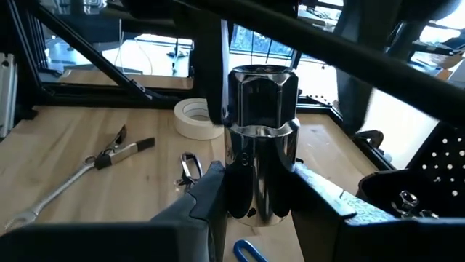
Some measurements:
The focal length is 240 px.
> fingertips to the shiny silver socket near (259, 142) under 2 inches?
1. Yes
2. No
1. Yes
